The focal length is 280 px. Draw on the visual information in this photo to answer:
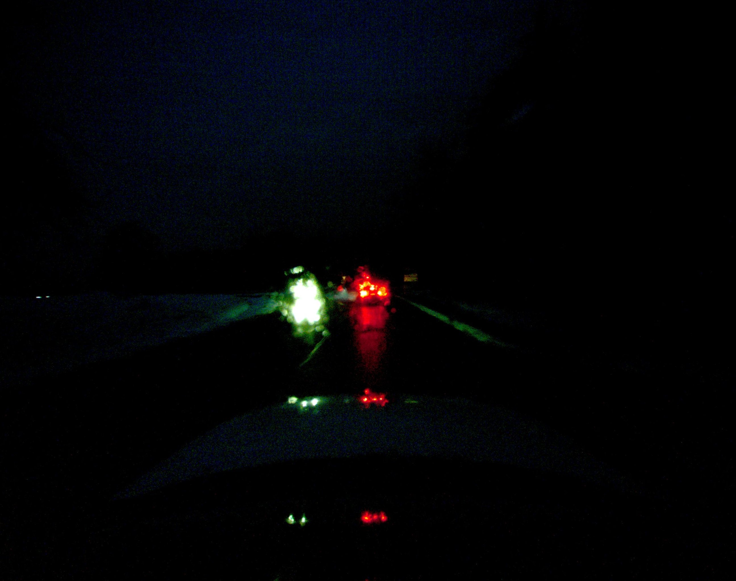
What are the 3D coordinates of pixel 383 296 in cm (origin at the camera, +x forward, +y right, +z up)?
(2364, 87, -66)

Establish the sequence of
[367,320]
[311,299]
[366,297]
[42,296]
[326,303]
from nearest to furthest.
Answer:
[367,320] < [366,297] < [326,303] < [311,299] < [42,296]

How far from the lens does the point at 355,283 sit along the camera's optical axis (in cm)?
3111

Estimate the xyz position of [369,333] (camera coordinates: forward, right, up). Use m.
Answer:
(8.97, -0.11, -1.44)

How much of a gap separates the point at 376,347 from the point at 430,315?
295 inches

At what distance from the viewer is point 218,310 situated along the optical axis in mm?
17842

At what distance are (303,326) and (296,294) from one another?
25900 millimetres

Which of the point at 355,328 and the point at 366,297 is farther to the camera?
the point at 366,297

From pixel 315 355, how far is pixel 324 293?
2434cm

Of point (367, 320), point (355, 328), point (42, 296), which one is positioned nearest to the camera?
point (355, 328)

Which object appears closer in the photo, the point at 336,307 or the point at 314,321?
the point at 314,321

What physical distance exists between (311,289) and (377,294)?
15.4 metres

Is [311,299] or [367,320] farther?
[311,299]

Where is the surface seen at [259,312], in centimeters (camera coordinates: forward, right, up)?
(1778, -731, -150)

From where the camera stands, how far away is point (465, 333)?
29.3 ft

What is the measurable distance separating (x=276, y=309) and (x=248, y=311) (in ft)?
6.74

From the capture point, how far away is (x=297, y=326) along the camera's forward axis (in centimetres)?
1115

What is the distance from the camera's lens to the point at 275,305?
23480 millimetres

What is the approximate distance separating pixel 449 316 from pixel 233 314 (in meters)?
14.6

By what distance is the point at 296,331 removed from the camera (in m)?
9.80

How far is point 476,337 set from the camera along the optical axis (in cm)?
791

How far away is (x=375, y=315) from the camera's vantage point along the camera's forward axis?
14.4 metres

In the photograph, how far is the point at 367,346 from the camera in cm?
717
